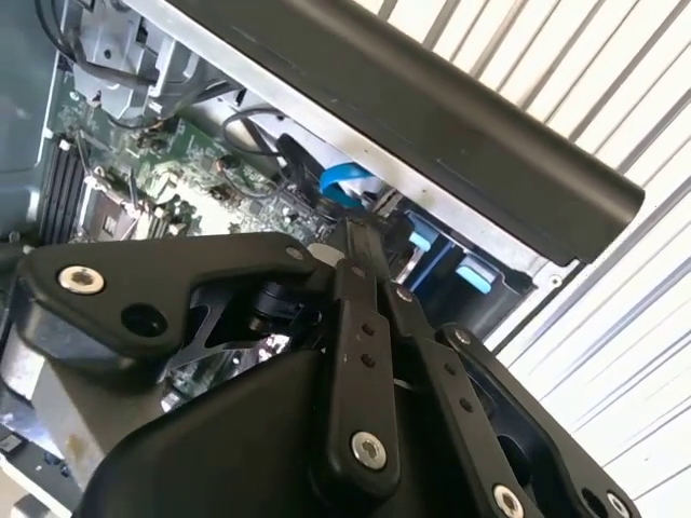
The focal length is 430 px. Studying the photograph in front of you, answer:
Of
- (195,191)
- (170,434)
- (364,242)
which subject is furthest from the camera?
(195,191)

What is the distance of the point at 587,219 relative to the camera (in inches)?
6.04

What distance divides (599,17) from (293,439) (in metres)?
0.32

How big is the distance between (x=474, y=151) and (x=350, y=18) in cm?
6.9

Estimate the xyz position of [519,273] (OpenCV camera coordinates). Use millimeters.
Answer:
(72, 7, 174)

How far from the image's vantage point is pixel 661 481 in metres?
0.36

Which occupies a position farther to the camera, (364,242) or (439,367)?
(364,242)

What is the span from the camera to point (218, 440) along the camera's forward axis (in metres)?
0.06

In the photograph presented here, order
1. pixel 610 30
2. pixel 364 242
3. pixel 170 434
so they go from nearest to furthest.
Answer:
1. pixel 170 434
2. pixel 364 242
3. pixel 610 30

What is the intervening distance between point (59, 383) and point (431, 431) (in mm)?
64

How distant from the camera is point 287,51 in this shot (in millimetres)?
167

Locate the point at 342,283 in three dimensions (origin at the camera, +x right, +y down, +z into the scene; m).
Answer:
(0.000, 0.007, 0.115)

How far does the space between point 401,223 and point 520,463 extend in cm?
11.3

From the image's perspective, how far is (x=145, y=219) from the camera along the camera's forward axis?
41.7cm

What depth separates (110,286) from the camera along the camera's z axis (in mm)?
73

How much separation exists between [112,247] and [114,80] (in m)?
0.24

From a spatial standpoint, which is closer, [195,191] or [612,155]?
[612,155]

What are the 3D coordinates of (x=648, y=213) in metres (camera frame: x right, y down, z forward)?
(0.212, -0.031, 0.295)

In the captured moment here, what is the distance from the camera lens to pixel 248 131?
1.185ft

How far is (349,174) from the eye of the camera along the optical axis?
0.609 feet

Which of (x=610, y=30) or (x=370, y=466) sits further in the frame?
(x=610, y=30)

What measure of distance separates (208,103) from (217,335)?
0.32 m

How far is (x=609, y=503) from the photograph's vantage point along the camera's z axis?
7.9cm
